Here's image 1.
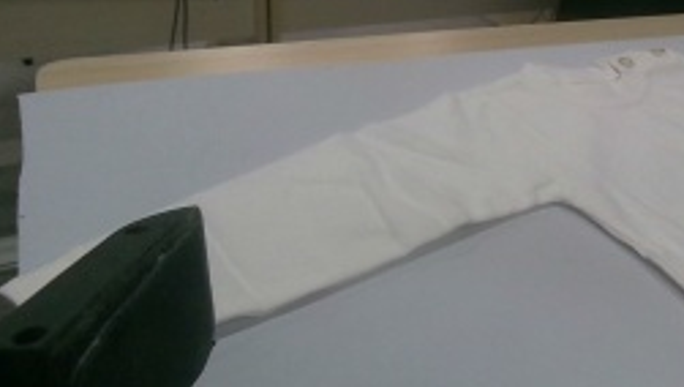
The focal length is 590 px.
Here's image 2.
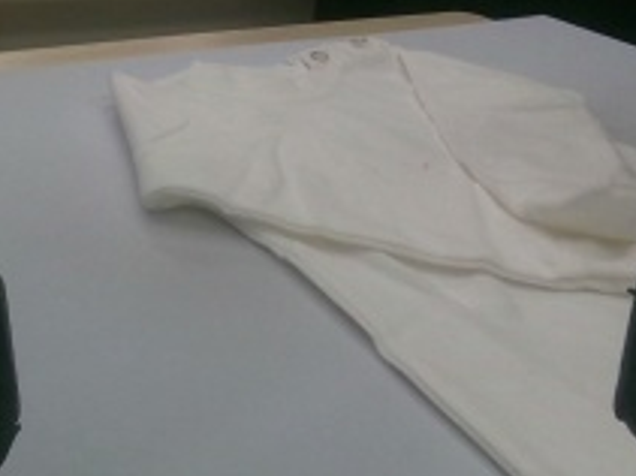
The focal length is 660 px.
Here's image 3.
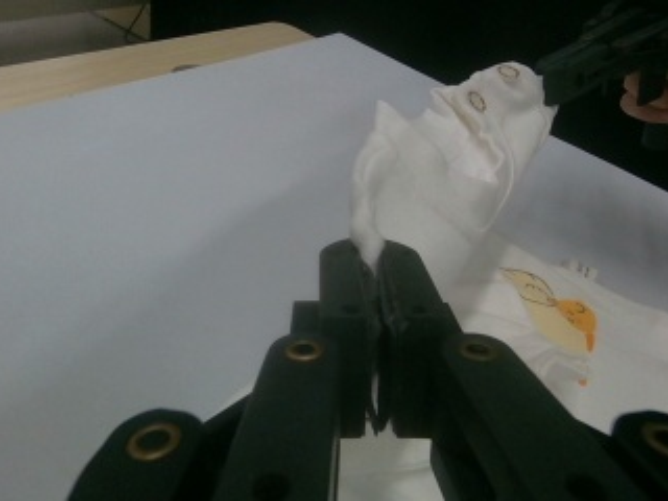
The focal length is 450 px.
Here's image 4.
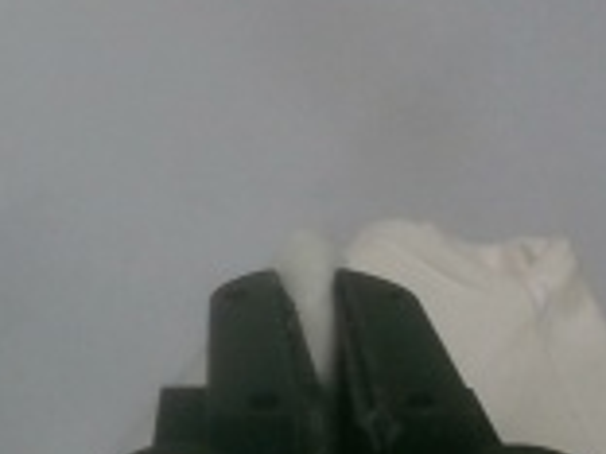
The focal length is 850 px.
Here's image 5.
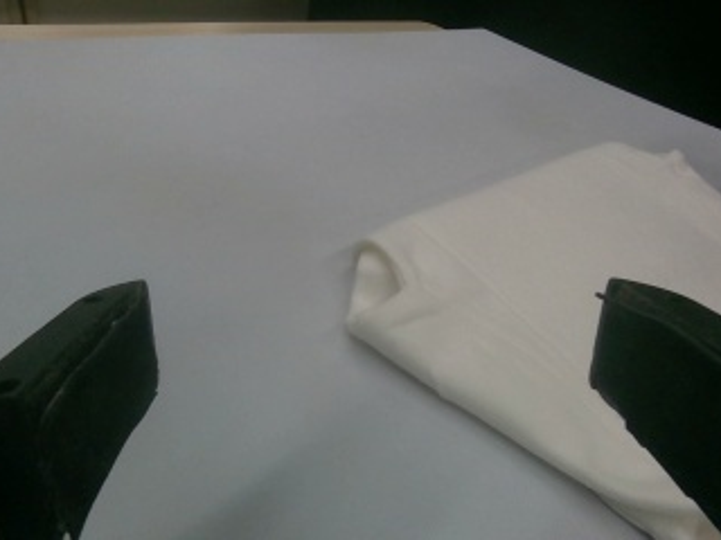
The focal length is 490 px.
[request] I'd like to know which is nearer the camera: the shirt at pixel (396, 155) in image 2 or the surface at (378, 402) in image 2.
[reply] The surface at (378, 402) in image 2.
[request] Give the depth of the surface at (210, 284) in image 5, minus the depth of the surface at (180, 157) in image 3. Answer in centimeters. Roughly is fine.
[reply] -12 centimeters.
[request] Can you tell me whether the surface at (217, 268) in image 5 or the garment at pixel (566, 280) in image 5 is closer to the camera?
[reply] The surface at (217, 268) in image 5.
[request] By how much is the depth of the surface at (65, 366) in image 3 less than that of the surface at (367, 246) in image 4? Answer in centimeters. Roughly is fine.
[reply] 4 centimeters.
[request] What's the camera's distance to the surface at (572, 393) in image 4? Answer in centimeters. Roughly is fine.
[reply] About 23 centimeters.
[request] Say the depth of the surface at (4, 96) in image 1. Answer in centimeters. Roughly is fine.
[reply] About 171 centimeters.
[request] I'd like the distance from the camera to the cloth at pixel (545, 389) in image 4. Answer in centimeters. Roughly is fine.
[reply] About 22 centimeters.
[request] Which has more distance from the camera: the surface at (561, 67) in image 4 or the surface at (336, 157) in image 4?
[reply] The surface at (561, 67) in image 4.
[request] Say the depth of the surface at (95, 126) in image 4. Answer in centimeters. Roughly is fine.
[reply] About 23 centimeters.
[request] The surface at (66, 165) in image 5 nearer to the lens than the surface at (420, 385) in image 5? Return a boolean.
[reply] False
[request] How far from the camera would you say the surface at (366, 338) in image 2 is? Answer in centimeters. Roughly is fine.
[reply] About 24 centimeters.
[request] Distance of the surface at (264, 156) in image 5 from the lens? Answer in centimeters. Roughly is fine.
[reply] About 29 centimeters.
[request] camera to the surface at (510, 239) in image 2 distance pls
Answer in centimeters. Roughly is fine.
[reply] About 31 centimeters.
